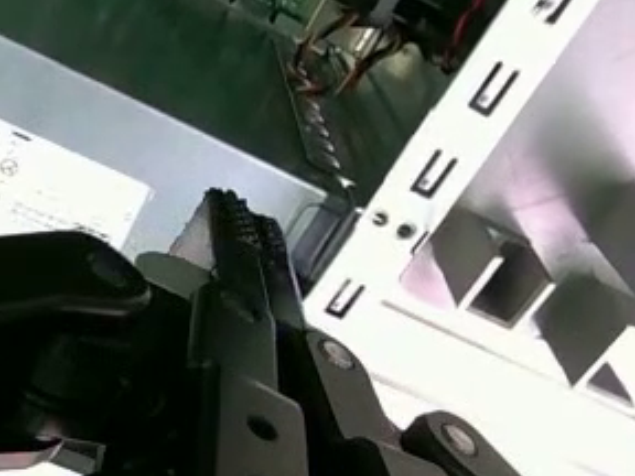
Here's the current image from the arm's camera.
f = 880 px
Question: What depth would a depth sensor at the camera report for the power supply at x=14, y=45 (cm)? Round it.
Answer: 19 centimetres.

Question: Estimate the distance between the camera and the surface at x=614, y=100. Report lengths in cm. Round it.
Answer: 39 centimetres.

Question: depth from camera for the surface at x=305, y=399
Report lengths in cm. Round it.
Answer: 11 centimetres.

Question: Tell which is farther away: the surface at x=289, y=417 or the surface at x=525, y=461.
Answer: The surface at x=525, y=461.

